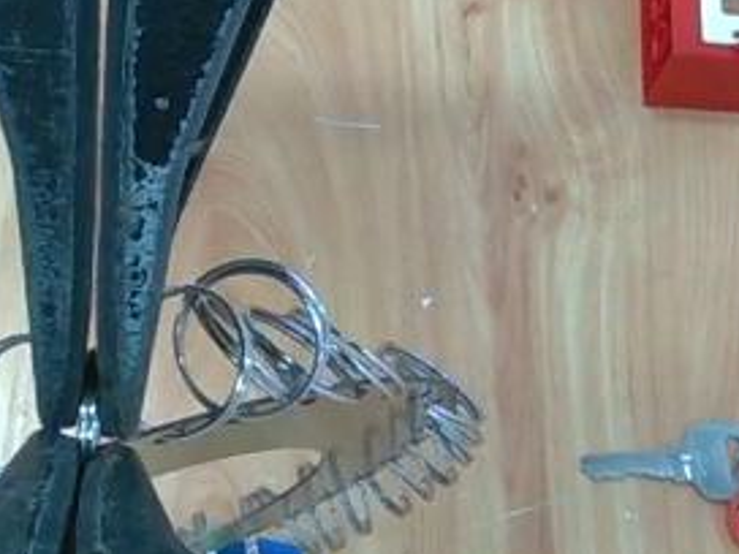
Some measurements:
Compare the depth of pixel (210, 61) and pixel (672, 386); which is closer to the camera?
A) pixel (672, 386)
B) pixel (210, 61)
B
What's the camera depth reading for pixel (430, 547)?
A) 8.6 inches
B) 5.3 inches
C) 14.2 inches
C
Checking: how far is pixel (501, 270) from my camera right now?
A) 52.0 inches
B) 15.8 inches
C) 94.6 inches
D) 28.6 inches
B
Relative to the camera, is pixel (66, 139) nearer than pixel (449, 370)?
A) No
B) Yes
B
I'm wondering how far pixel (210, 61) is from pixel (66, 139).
0.7 inches.
